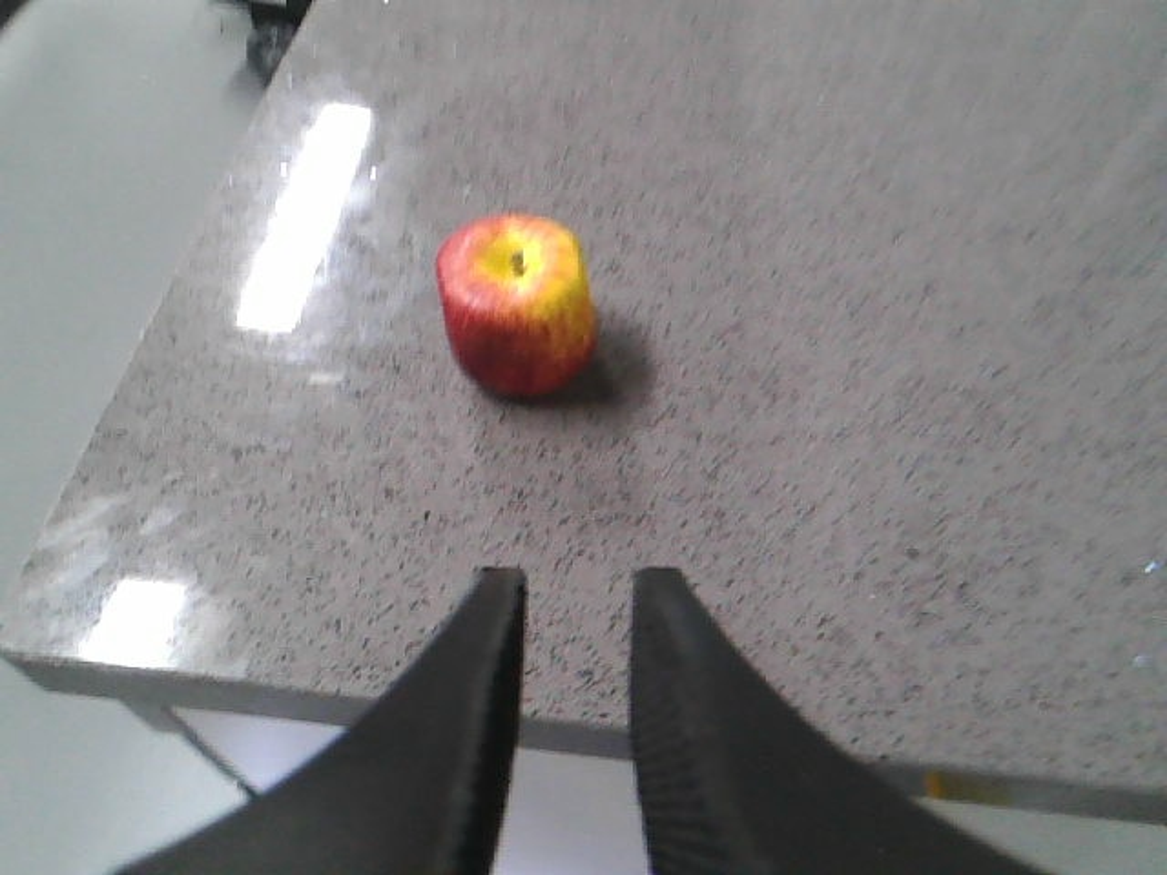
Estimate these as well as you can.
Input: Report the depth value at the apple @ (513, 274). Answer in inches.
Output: It's 14.6 inches away.
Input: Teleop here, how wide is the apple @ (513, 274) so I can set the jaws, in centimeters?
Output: Best guess: 5.9 centimeters.
